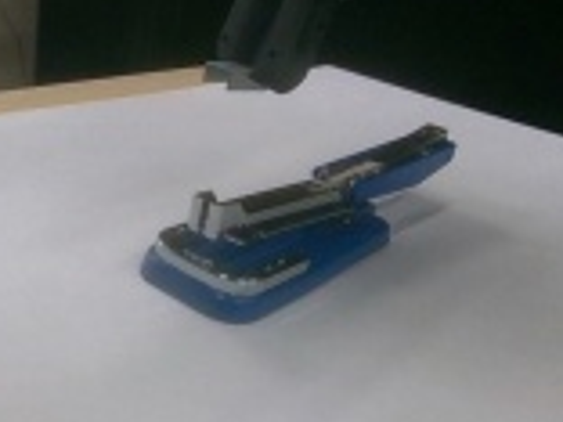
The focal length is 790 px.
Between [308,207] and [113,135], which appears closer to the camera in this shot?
[308,207]

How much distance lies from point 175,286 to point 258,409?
0.072 meters

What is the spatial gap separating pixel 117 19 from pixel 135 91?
1.053 m

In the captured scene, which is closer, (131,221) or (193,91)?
(131,221)

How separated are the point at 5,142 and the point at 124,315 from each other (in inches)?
7.32

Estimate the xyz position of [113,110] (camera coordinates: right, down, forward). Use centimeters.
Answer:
(-11.4, -6.9, 52.3)

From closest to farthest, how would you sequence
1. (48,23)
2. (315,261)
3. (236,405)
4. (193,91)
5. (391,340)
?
(236,405), (391,340), (315,261), (193,91), (48,23)

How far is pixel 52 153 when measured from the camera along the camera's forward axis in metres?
0.430

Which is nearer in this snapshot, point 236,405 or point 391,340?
point 236,405

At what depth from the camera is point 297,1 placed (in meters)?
0.303

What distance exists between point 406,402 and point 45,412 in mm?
124

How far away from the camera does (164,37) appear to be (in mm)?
1500

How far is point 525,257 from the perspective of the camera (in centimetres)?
42.3

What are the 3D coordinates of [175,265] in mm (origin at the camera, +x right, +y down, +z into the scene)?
(-44, 22, 313)

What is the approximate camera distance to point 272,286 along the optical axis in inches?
12.37

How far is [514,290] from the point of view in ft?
1.260

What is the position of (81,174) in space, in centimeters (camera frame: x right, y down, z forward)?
(-10.8, -2.0, 41.1)

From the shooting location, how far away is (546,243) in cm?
44.7

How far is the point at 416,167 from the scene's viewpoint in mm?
430

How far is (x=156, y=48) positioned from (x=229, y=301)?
128.5 centimetres

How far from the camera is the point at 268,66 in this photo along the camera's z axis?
0.995 ft

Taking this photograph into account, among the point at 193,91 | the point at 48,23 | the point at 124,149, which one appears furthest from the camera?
the point at 48,23

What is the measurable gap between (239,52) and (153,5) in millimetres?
1257
